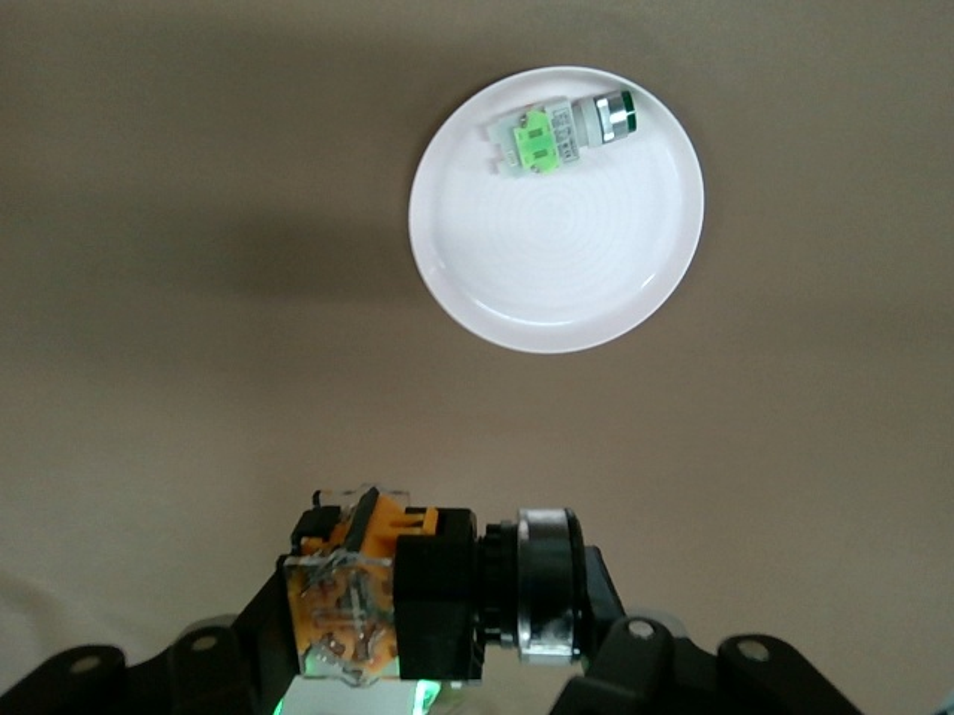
Measured across, the plate comes to 7.1 in.
